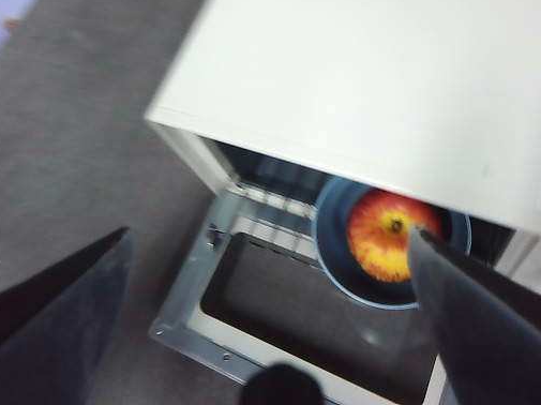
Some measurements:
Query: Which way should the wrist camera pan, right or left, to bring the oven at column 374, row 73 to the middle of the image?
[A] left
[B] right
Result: B
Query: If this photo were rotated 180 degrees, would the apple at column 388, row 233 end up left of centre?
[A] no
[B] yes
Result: B
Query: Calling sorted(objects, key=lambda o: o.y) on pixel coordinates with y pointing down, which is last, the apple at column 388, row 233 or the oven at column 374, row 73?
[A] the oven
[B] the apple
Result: B
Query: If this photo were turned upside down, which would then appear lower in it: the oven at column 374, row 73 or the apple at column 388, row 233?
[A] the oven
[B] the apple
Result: A
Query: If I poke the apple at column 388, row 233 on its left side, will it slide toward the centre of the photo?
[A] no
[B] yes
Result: A
